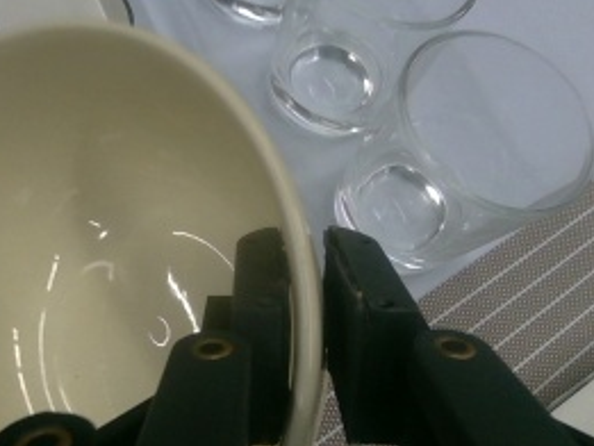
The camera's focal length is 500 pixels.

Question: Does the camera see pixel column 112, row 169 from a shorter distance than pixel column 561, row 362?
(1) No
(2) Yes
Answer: (2)

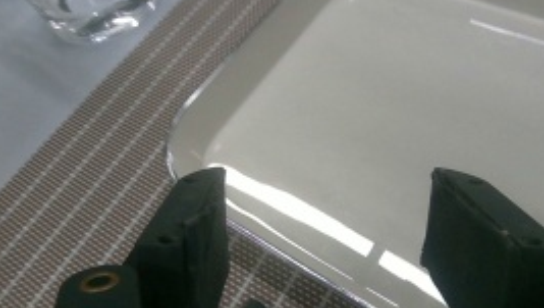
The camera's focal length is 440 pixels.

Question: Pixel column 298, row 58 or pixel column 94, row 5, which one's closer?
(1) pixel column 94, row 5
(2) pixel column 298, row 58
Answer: (2)

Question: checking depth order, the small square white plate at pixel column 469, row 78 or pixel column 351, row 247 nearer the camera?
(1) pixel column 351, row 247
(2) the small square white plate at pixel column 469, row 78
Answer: (1)

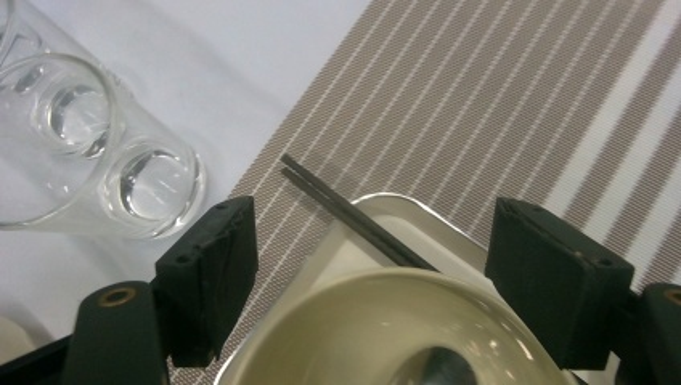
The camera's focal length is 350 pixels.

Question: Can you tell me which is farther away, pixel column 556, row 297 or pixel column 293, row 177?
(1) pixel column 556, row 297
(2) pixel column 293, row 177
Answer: (2)

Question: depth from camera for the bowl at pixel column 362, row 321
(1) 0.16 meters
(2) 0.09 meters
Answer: (1)

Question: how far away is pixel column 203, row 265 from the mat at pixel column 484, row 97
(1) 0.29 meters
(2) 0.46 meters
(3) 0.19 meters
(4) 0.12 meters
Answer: (3)

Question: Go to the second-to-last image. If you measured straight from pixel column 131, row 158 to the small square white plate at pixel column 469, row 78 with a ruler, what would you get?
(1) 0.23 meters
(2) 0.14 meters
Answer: (2)

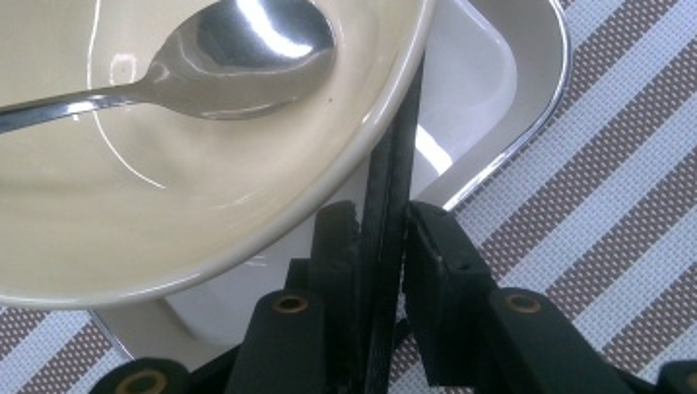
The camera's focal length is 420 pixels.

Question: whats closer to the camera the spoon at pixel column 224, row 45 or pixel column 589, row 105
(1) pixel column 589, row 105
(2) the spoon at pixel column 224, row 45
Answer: (2)

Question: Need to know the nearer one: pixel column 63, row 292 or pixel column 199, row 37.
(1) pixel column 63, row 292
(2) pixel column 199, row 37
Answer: (1)

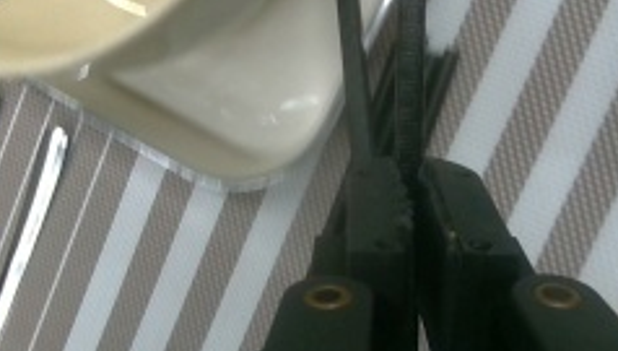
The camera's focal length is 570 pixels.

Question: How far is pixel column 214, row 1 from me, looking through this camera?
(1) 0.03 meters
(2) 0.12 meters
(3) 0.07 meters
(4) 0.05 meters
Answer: (2)

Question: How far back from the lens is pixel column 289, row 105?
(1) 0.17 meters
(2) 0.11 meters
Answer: (1)

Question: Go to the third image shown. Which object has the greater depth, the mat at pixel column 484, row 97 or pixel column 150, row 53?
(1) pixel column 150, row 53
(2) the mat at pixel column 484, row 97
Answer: (1)

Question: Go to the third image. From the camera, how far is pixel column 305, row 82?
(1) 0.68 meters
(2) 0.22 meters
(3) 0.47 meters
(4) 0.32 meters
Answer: (2)

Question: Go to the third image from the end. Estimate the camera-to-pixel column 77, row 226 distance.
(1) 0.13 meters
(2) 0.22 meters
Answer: (2)

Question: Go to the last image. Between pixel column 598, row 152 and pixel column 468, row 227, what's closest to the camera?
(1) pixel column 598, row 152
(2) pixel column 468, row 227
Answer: (2)

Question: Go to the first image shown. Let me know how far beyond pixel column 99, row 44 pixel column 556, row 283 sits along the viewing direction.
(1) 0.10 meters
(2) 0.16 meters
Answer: (2)

